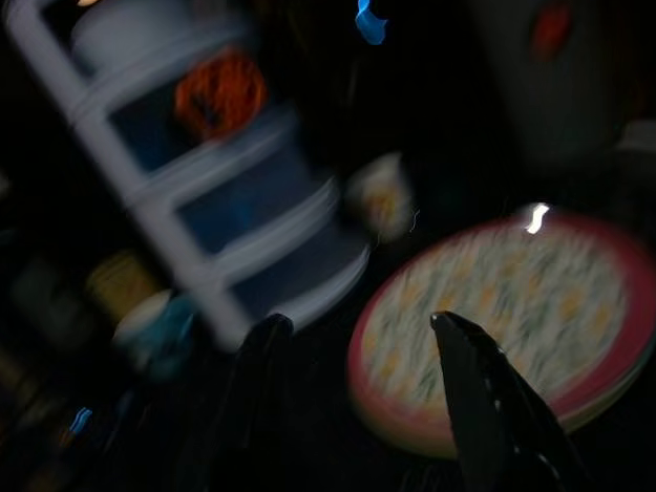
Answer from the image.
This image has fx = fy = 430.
<question>How long would a straight line from the point at (x=169, y=120) to the point at (x=431, y=277) be? I need it in millimetres. No need to be exact.</question>
<answer>299 mm</answer>
<question>Depth reading at the point at (x=169, y=120)? I need it in millimetres. No need to be exact.</question>
<answer>423 mm</answer>
<question>Tell me whether the point at (x=308, y=309) is closer to the camera than the point at (x=80, y=50). Write 1 for yes and 0 for no.</question>
<answer>0</answer>
<question>Checking: how far is the point at (x=187, y=336) from my camera right now? I need it in millimetres. No need to be exact.</question>
<answer>565 mm</answer>
<question>How much extra depth does the point at (x=94, y=121) have over the point at (x=426, y=433)? I need it in millimetres. No need to be exact.</question>
<answer>164 mm</answer>
<question>So how far is the point at (x=94, y=121) from the point at (x=80, y=50)? I need it in millimetres. No need to be exact.</question>
<answer>64 mm</answer>
<question>Distance of the point at (x=431, y=277) from the lens? I need it in millimetres. No need to be exact.</question>
<answer>379 mm</answer>
<question>What's the 3D distance the point at (x=308, y=309) to the point at (x=187, y=336)? I need it in millimetres. No need to be exact.</question>
<answer>178 mm</answer>
